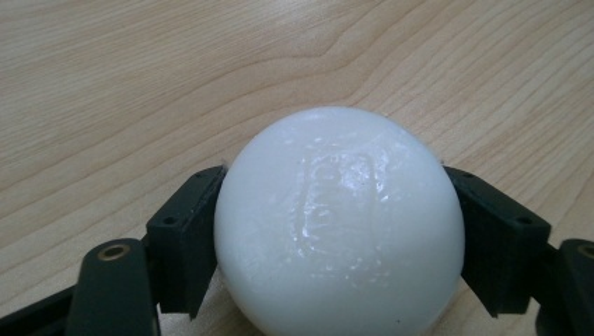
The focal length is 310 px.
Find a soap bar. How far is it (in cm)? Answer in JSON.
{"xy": [339, 226], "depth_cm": 6.5}
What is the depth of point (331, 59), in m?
0.136
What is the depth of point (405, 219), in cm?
6.7
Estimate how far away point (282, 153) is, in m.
0.074
